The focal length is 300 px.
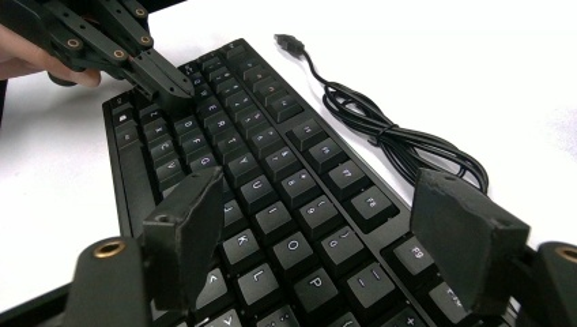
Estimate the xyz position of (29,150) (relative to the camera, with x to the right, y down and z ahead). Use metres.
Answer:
(-0.209, -0.010, 0.237)

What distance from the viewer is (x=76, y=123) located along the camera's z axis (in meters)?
0.251

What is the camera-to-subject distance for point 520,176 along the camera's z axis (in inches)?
6.00

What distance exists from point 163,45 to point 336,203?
0.904 feet

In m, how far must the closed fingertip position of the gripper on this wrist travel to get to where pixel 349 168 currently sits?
0.041

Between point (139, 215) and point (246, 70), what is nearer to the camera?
point (139, 215)

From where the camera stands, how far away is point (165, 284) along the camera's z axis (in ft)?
0.213

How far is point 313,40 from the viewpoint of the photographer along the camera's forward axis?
0.890ft

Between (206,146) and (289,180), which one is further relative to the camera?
(206,146)

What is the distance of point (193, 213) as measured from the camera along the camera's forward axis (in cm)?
7.0

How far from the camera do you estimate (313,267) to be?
0.123 meters

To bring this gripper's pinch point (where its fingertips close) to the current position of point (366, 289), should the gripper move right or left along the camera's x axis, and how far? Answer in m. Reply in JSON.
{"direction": "right", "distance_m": 0.021}

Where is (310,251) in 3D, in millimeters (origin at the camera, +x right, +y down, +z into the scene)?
(10, 37, 125)

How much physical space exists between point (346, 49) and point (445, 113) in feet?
0.342

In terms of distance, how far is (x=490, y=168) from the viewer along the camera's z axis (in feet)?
0.521

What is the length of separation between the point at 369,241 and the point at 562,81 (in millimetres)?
177

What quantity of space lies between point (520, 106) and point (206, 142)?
195 mm

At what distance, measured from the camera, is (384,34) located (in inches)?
10.10

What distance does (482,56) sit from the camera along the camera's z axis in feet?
0.713

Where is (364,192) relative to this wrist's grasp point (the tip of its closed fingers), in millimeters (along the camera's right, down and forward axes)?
(26, 7, 24)

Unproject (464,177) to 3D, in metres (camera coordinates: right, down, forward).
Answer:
(0.092, 0.008, 0.154)

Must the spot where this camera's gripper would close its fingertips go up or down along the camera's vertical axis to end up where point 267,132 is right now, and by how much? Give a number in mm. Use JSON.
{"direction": "up", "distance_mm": 24}

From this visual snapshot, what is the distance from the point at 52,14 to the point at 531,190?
27.5 centimetres

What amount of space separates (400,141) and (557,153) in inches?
3.17

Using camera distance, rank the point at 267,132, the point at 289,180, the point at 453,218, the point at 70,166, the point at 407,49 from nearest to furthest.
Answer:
the point at 453,218, the point at 289,180, the point at 267,132, the point at 70,166, the point at 407,49

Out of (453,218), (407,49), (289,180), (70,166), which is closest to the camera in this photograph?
(453,218)

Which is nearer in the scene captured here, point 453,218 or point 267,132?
point 453,218
